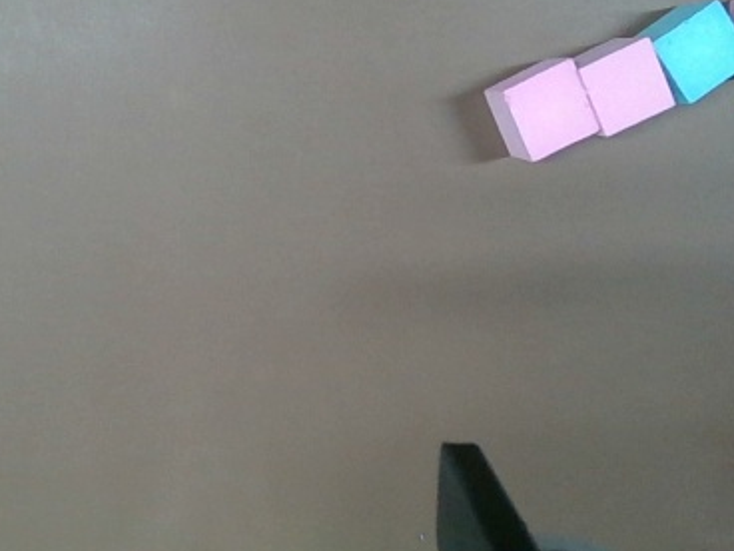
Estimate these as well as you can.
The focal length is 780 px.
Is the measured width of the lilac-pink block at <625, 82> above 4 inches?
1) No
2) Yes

1) No

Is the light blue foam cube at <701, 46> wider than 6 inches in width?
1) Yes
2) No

2) No

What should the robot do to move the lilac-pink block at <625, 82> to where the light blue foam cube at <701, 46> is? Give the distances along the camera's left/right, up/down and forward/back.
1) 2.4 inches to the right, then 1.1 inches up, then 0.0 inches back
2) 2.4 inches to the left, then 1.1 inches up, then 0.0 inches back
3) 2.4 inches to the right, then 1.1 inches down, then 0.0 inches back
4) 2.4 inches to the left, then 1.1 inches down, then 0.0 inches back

1) 2.4 inches to the right, then 1.1 inches up, then 0.0 inches back

